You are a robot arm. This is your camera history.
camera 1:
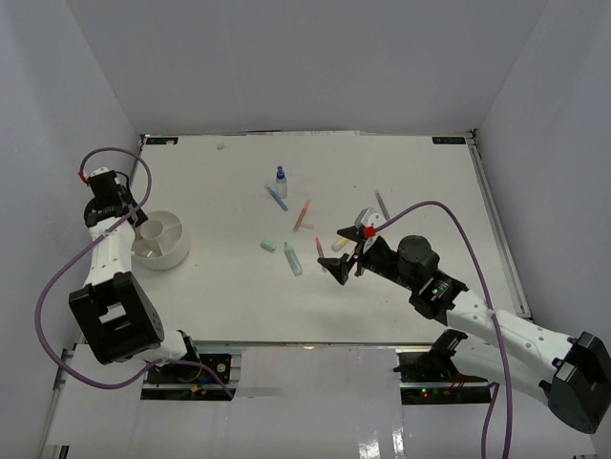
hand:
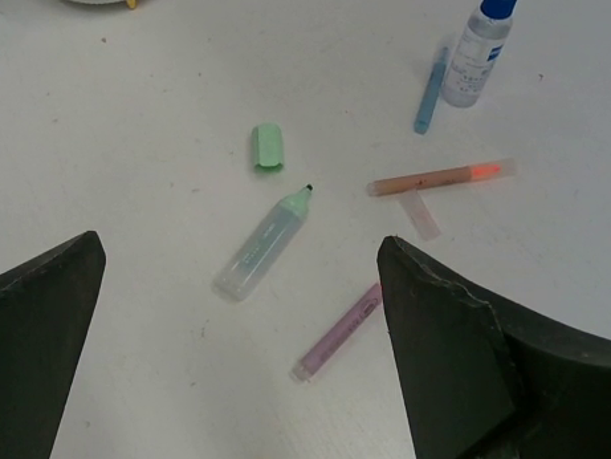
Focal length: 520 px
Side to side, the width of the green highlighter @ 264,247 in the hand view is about 2.4 centimetres.
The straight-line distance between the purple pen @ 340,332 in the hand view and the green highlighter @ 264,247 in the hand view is 7.7 centimetres.
